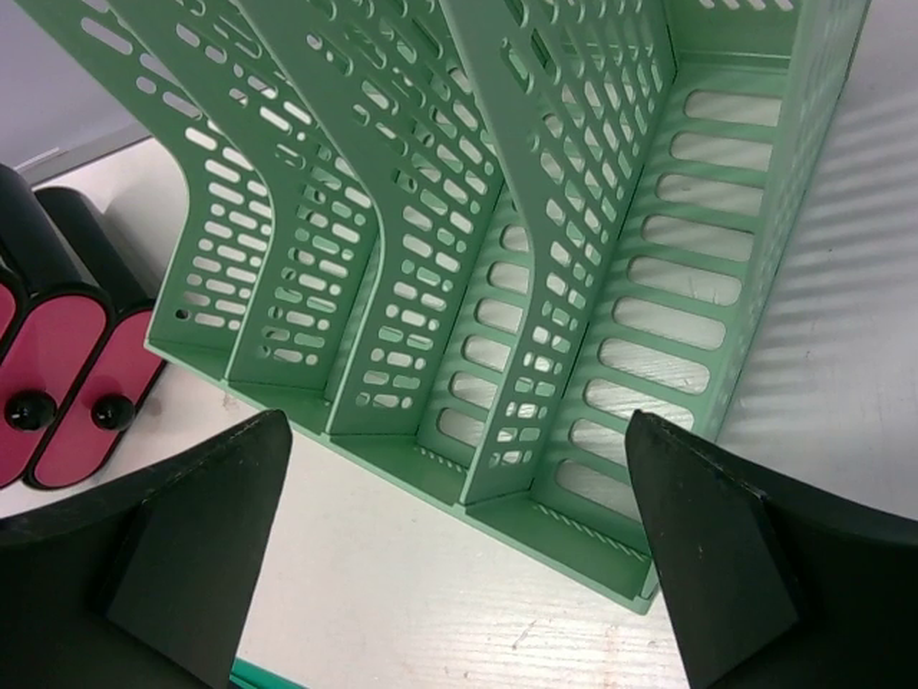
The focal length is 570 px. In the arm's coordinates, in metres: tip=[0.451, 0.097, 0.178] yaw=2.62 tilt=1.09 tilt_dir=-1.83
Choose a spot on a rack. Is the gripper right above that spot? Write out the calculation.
Rack: at (474, 216)
Where the gripper would land: (605, 431)
Gap right in the image ~ -0.066 m
Gap up in the image ~ 0.127 m
Image right, in the arm's axes = (cos(yaw), sin(yaw)) = (cos(2.62), sin(2.62)) = (-0.867, 0.498)
Image up, in the arm's axes = (-sin(yaw), cos(yaw)) = (-0.498, -0.867)
Move = gap right * image right + gap up * image up = -0.066 * (-0.867, 0.498) + 0.127 * (-0.498, -0.867) = (-0.006, -0.143) m
Goal = tip + move = (0.451, 0.097) + (-0.006, -0.143) = (0.445, -0.046) m
Distance to move = sqrt((-0.006)**2 + (-0.143)**2) = 0.143 m
Lined up (within 0.02 m)? 0.143 >= 0.02, so no
